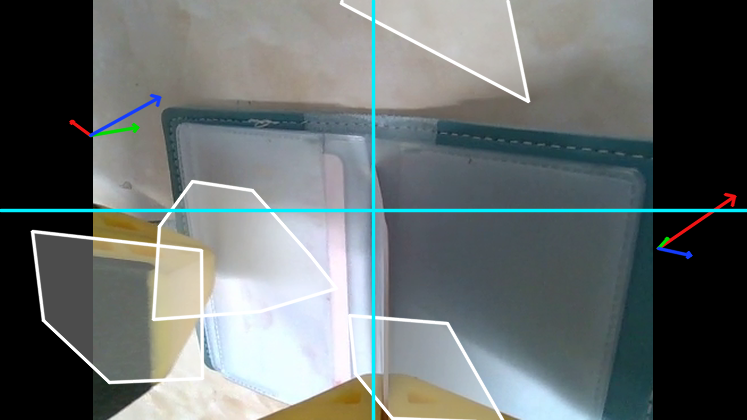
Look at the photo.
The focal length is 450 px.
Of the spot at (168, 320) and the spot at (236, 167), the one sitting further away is the spot at (236, 167).
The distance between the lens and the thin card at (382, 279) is 12.6 cm.
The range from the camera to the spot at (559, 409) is 11.3 cm.
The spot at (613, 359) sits 10.4 cm from the camera.
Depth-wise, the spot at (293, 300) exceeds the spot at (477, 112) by 3.5 cm.
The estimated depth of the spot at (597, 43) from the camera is 9.2 cm.
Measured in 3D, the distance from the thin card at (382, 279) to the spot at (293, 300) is 3.4 cm.
